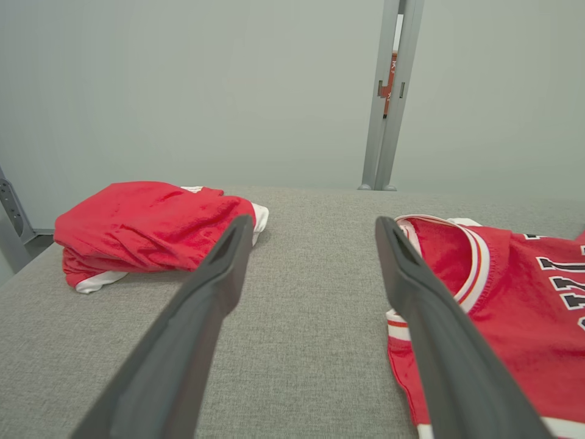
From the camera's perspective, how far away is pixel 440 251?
0.284 meters

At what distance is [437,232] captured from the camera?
29.4cm

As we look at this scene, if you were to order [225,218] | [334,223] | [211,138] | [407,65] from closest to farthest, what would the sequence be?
[225,218] < [334,223] < [407,65] < [211,138]

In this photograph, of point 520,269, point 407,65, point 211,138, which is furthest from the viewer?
point 211,138

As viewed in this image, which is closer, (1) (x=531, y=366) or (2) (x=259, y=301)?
(1) (x=531, y=366)

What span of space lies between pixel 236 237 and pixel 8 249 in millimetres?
809

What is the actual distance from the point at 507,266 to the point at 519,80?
637 mm

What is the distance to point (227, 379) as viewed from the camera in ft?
0.682

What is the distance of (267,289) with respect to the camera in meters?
0.273

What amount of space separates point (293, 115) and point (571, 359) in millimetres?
644

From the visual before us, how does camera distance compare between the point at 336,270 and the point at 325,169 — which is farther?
the point at 325,169

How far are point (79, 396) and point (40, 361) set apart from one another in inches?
2.00

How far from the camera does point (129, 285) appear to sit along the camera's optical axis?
28.3cm

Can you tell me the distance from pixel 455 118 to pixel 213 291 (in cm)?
78.7

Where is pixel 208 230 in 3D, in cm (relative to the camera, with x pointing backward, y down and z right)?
(-30.4, 1.1, -8.4)

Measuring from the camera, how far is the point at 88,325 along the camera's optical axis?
246 millimetres

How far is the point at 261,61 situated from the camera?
0.645 metres

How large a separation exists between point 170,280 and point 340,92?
569mm

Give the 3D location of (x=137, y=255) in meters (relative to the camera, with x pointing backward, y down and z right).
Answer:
(-0.264, 0.031, -0.135)

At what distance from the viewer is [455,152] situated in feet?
2.408

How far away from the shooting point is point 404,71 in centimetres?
64.5

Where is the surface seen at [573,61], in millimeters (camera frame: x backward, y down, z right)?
(-614, -362, 641)

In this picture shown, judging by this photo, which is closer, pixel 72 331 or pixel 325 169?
pixel 72 331
